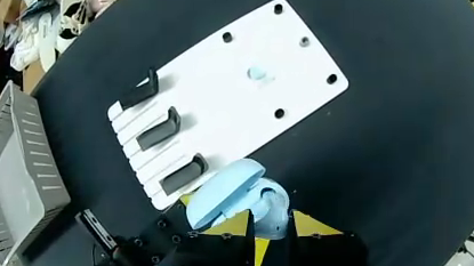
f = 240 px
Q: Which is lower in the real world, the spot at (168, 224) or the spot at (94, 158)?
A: The spot at (94, 158)
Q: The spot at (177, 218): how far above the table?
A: 0.170 m
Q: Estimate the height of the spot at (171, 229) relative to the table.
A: 0.170 m
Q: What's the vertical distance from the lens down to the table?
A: 0.299 m
